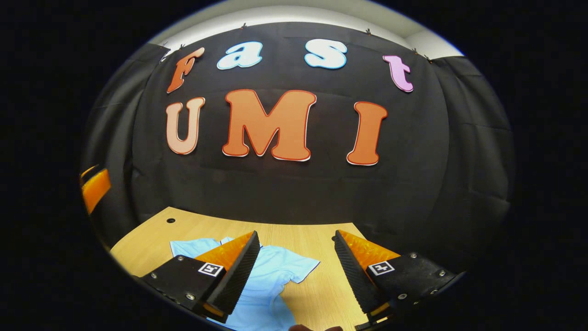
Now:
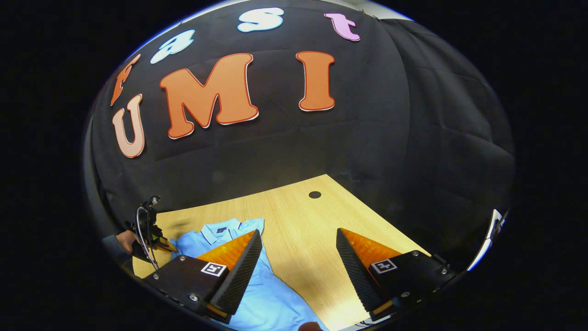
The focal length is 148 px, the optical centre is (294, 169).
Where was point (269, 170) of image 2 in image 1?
[303, 208]
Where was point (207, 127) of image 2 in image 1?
[260, 156]
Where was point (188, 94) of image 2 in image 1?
[251, 118]
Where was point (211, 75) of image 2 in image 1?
[275, 106]
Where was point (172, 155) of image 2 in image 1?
[219, 168]
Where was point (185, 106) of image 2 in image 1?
[245, 129]
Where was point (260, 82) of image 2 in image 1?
[319, 127]
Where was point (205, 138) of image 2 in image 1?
[255, 164]
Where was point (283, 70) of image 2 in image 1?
[340, 119]
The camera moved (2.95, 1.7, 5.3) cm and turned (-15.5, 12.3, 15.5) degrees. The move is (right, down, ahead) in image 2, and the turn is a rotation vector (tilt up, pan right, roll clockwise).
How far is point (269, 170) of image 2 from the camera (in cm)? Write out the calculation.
Same point in image 1: (303, 208)
Lens distortion: too large to triangulate
Depth: about 60.8 cm
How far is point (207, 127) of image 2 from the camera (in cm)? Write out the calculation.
Same point in image 1: (260, 156)
Lens distortion: too large to triangulate
Depth: about 42.7 cm
